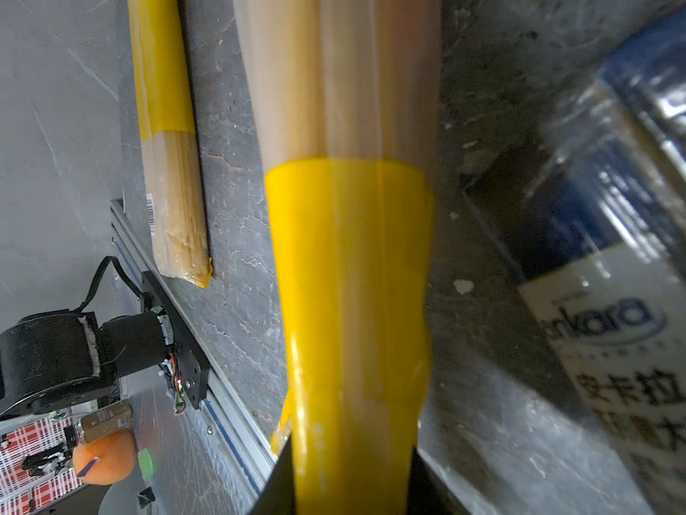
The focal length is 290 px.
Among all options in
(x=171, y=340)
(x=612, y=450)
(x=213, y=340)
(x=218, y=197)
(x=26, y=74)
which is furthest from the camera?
(x=26, y=74)

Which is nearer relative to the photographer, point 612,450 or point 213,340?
point 612,450

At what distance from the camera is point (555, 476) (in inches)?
4.07

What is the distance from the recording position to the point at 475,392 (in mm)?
120

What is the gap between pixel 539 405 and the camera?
0.341ft

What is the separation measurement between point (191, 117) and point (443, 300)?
26.5 centimetres

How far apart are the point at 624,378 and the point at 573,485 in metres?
0.063

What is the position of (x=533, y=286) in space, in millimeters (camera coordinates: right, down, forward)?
(54, 8, 79)

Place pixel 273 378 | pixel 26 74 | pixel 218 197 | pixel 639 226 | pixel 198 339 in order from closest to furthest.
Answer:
pixel 639 226, pixel 273 378, pixel 218 197, pixel 198 339, pixel 26 74

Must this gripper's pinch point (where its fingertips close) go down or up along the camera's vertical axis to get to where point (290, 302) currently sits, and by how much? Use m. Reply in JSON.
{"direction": "up", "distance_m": 0.042}

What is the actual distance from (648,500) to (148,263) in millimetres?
512

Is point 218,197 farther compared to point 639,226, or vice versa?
point 218,197

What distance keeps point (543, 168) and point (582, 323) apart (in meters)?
0.037

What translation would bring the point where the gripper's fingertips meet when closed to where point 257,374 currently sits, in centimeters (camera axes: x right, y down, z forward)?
(-7.5, 4.4, 15.6)

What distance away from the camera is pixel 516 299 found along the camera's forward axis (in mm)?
104

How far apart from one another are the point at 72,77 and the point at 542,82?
2.059 feet

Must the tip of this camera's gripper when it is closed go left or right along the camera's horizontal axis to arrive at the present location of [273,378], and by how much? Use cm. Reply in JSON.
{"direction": "left", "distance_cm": 5.8}

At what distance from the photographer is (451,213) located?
0.117 metres

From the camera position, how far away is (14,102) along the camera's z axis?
0.424 m

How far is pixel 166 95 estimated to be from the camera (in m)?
0.246

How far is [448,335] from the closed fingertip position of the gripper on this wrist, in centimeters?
5.7

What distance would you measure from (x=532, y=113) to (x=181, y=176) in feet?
0.871

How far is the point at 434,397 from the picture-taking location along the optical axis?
0.437 ft

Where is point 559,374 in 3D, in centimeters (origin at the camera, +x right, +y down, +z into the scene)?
(7.6, 3.8, 9.8)

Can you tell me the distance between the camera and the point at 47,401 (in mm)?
272

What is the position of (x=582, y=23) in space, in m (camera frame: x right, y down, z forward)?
(0.071, -0.064, 0.083)
